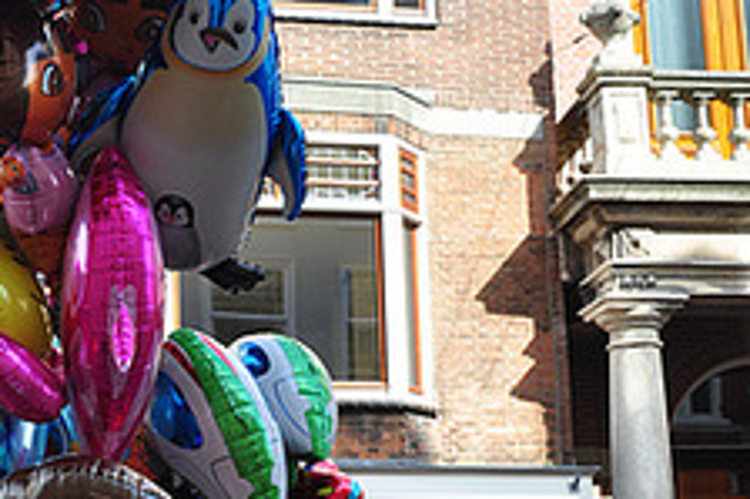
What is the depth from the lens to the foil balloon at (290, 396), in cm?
319.7
